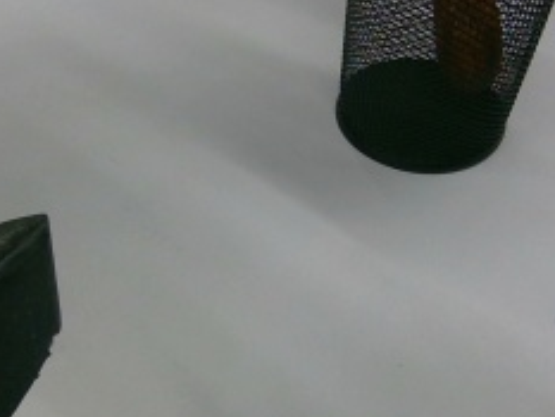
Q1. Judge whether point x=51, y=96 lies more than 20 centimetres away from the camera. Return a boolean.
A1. true

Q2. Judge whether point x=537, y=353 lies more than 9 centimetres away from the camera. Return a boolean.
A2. true

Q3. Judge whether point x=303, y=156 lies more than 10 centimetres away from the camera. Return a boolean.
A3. true

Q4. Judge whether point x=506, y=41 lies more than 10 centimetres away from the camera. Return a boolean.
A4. true

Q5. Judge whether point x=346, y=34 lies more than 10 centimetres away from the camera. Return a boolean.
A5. true

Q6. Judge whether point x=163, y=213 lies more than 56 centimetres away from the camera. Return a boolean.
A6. false

